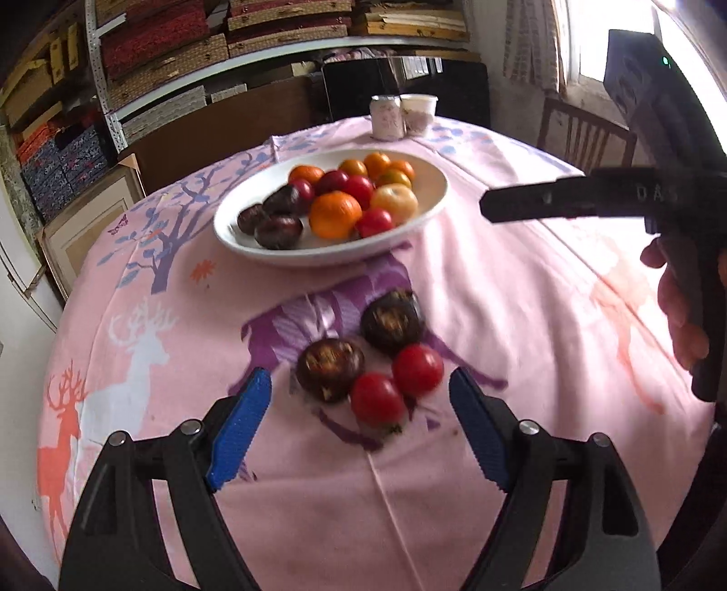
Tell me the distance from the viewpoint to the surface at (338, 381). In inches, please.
Roughly 5.9 inches from the viewpoint.
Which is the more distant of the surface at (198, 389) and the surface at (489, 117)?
Looks like the surface at (489, 117).
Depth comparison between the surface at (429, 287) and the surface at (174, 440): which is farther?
The surface at (429, 287), I'd say.
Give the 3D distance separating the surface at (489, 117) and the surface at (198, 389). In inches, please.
It's about 70.0 inches.
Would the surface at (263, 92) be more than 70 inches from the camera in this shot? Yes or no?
no
